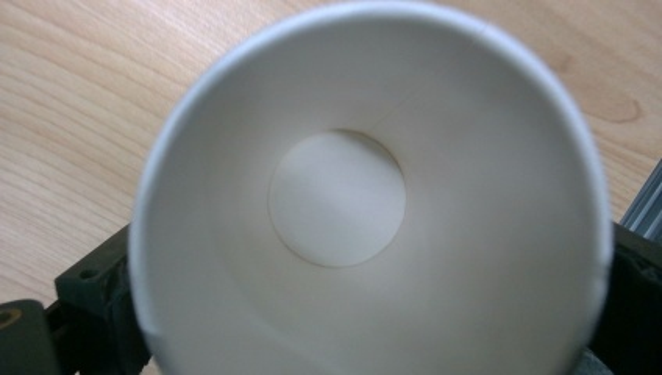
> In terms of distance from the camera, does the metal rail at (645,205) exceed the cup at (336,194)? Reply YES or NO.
YES
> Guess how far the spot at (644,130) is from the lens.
15.6 cm
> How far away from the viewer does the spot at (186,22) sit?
14.3 cm
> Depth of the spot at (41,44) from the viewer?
14.1 cm
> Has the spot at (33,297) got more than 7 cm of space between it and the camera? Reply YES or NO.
YES
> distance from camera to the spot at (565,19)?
15.0 cm
